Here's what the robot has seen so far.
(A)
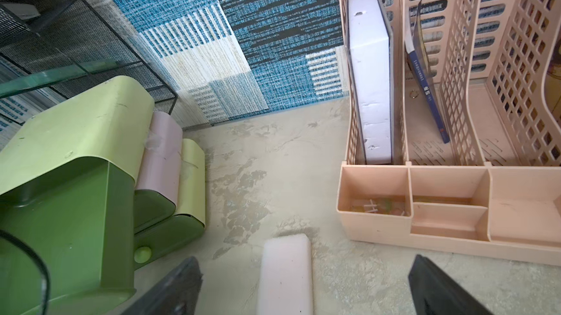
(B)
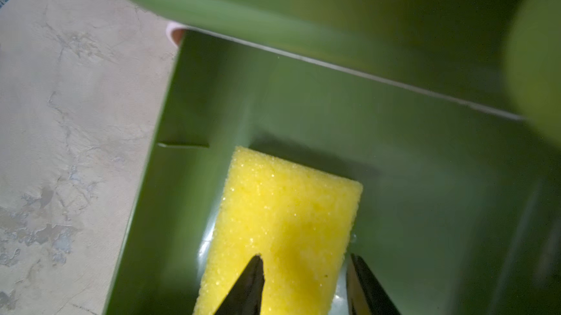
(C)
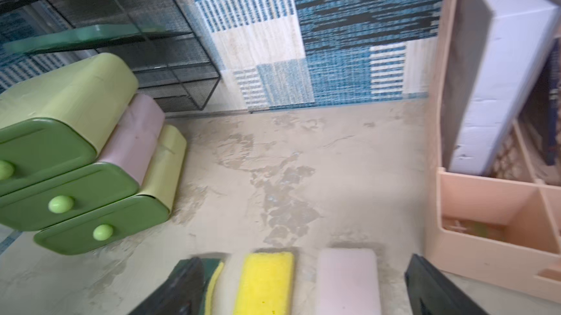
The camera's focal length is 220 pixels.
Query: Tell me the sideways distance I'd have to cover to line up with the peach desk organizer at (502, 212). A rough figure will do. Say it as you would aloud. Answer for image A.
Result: Right twenty-four centimetres.
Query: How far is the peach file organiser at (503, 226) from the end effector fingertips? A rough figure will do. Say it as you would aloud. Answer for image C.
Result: Twenty-nine centimetres.
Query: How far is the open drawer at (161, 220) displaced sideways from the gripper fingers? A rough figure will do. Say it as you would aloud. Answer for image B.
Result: Left eight centimetres.
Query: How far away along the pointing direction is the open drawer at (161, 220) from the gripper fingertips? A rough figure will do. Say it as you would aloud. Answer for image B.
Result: Two centimetres.
